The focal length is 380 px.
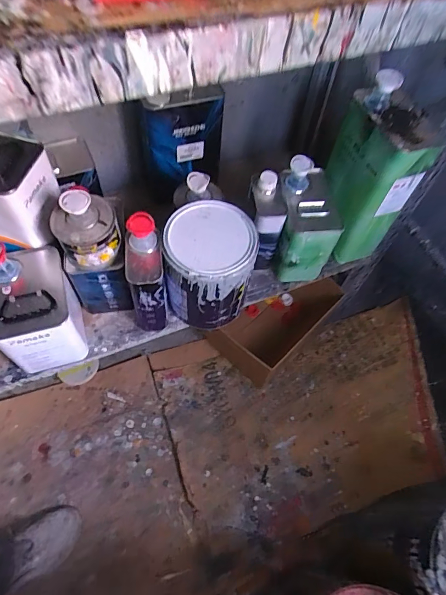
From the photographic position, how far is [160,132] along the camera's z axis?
29.89 inches

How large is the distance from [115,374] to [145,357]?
0.09 m

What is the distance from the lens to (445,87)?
1064 mm

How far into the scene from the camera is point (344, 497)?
95.3 centimetres

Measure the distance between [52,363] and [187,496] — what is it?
0.49m

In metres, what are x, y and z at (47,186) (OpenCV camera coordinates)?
(-0.292, -0.185, 0.636)

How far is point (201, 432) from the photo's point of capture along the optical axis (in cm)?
100.0

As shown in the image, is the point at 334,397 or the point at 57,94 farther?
the point at 334,397

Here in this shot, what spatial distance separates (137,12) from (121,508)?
983mm

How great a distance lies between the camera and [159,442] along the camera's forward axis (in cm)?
98.2

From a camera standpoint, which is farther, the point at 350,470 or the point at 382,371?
the point at 382,371

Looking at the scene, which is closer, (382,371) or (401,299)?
(382,371)

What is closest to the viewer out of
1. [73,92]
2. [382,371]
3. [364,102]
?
[73,92]

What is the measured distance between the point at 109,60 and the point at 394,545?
0.90m

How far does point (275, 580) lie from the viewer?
2.839ft

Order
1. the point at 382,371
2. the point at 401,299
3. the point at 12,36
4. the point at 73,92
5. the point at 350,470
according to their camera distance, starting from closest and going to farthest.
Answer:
1. the point at 12,36
2. the point at 73,92
3. the point at 350,470
4. the point at 382,371
5. the point at 401,299

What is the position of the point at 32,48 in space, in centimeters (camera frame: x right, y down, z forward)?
(-15.3, -19.9, 30.6)

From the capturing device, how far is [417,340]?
3.760 feet

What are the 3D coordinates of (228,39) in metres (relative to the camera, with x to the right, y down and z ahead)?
(0.005, -0.232, 0.345)

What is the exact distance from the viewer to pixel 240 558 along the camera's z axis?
0.88m

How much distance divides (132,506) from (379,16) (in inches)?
40.58

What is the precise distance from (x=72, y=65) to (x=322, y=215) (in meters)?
0.51

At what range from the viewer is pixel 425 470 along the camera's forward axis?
992 mm
